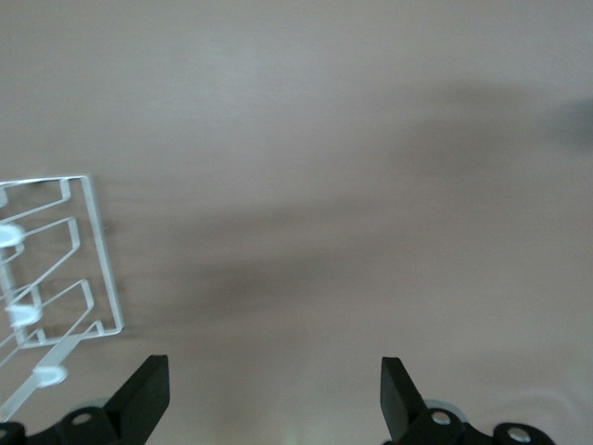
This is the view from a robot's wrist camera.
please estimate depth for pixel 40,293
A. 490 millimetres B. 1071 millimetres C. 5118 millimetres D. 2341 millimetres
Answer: A
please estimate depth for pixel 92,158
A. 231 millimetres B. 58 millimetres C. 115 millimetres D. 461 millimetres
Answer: D
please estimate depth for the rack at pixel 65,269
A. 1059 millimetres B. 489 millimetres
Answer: B
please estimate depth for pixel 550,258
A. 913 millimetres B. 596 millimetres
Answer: B
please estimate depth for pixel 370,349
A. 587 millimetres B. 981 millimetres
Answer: A
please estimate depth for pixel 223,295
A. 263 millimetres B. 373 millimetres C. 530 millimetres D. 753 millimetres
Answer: C
